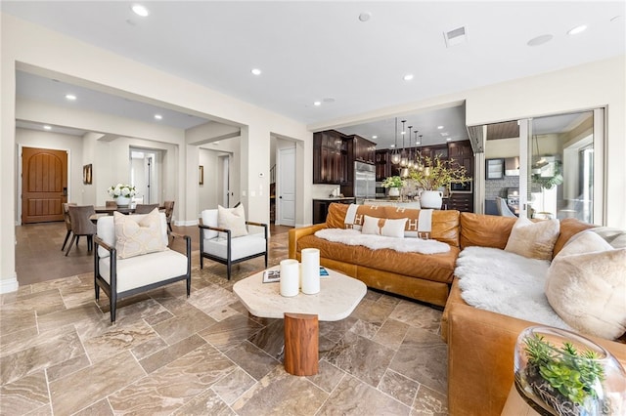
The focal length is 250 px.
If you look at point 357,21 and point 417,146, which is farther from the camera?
point 417,146

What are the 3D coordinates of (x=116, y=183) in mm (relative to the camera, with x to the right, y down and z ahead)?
(-5746, -731, 7266)

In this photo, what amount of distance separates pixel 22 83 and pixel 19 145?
4533 millimetres

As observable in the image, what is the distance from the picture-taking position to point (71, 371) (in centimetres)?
151

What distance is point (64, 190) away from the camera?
787 centimetres

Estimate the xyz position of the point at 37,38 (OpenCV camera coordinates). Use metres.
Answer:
(-3.10, -1.91, 2.79)

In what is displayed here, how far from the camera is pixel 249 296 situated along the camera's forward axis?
1.68 meters

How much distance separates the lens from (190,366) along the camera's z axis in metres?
1.57

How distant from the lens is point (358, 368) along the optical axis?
1.57 meters

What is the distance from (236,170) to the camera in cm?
837

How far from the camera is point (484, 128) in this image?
4547 millimetres

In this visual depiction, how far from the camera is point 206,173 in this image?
29.5ft

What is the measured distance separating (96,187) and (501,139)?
9.90 metres

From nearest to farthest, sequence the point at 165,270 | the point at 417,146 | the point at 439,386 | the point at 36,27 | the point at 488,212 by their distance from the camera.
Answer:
the point at 439,386
the point at 165,270
the point at 36,27
the point at 488,212
the point at 417,146

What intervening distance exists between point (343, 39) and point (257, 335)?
3.31 meters

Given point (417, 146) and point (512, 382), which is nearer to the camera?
point (512, 382)

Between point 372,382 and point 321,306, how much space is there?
1.68 feet

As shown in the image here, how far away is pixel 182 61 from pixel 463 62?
13.0 feet

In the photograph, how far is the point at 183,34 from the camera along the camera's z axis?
2.94 meters

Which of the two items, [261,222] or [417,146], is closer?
[261,222]

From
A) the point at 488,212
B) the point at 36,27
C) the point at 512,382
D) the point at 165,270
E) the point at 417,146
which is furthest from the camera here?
the point at 417,146

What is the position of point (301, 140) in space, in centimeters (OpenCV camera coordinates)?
(-30, -181, 661)

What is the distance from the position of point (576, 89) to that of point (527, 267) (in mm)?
3365
